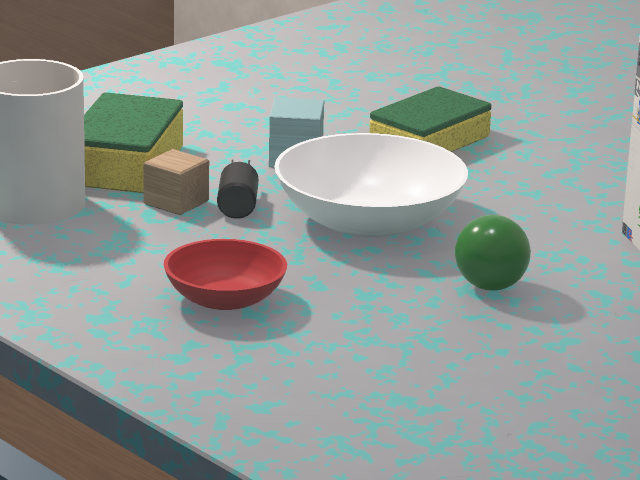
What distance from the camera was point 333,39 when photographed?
2.080m

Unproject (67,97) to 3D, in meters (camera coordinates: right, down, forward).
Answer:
(-0.184, -0.104, 1.654)

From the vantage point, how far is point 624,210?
5.538 ft

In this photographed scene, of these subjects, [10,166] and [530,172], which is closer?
[10,166]

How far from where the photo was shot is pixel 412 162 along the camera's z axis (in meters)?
1.744

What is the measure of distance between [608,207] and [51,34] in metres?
2.940

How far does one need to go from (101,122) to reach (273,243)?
0.193 metres

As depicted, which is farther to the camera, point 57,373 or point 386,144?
point 386,144

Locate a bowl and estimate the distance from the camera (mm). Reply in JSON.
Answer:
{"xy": [370, 182], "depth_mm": 1746}

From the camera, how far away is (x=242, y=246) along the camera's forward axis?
1.600 m

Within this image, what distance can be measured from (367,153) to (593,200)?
0.584 ft

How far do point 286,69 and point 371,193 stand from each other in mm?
295

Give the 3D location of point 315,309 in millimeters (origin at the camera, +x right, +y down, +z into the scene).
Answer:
(-3, 48, 1563)

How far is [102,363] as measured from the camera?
1481 millimetres

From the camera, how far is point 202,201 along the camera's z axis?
1.721 m

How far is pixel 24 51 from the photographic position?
4458 millimetres

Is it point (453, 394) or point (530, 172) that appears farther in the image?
point (530, 172)

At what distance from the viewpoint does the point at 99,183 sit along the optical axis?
174.2 cm

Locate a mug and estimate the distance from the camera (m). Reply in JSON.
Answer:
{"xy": [41, 141], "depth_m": 1.655}
